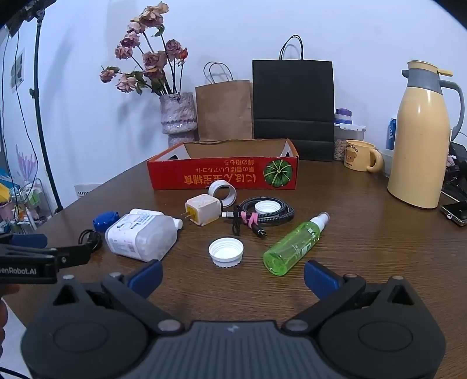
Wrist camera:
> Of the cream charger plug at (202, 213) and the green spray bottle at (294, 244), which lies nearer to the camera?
green spray bottle
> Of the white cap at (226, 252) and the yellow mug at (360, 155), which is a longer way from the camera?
yellow mug
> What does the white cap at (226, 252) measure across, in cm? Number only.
4.0
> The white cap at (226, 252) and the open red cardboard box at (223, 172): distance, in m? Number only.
0.225
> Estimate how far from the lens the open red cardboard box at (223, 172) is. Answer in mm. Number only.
431
